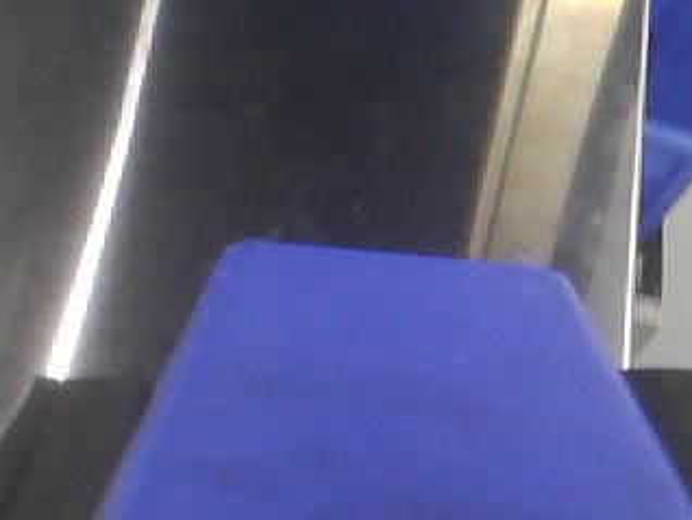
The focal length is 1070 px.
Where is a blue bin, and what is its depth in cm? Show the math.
Position in the image: (394, 494)
Opposite edges: (116, 477), (677, 477)
Size in the image = 677 - 116 = 561 px
Physical size ≈ 3.9 cm
Depth = focal length · physical size / size in the image = 1070 · 3.9 / 561 = 7.4 cm
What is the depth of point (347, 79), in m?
0.413
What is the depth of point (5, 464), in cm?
9.3
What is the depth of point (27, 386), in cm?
31.7
